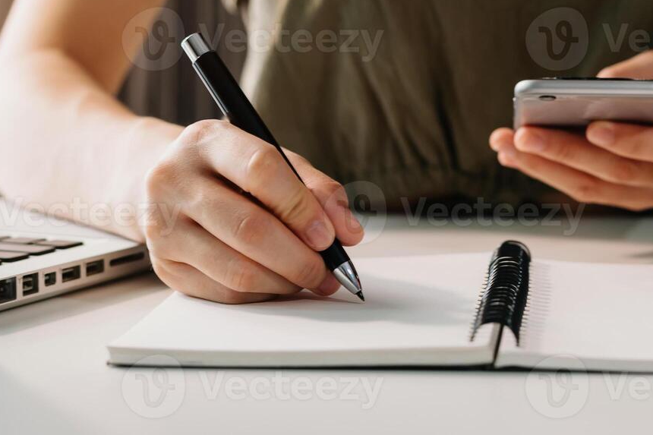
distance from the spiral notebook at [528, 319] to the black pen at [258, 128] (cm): 13.9
